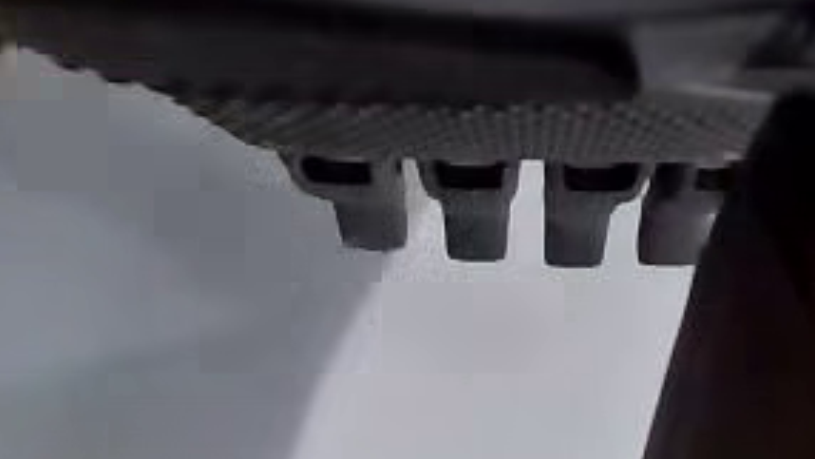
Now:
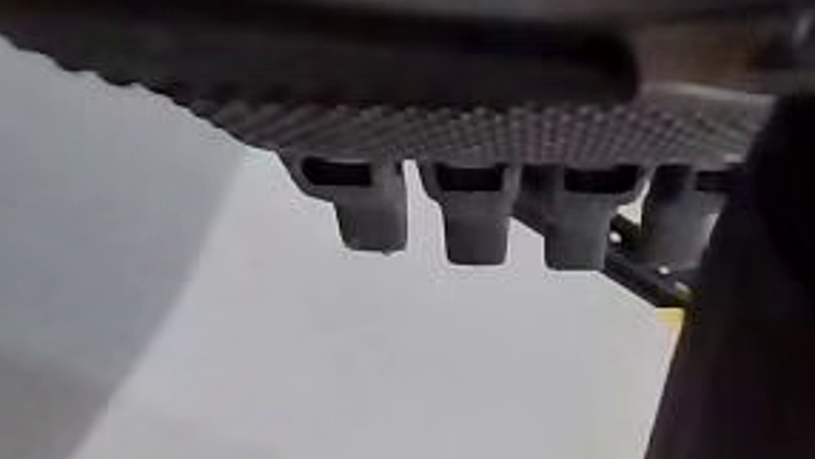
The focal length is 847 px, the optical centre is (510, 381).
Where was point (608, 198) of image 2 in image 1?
on the gripper
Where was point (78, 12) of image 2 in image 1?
on the gripper
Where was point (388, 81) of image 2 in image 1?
on the gripper
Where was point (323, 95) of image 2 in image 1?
on the gripper
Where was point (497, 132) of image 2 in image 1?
on the gripper
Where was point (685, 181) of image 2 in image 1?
on the gripper
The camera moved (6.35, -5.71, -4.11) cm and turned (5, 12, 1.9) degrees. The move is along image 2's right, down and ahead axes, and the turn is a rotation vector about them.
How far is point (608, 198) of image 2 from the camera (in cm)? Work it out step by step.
Same point in image 1: it moves with the camera, so can't triangulate
Depth ~ 11.0 cm
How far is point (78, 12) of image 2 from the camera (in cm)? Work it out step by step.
Same point in image 1: it moves with the camera, so can't triangulate
Depth ~ 5.6 cm
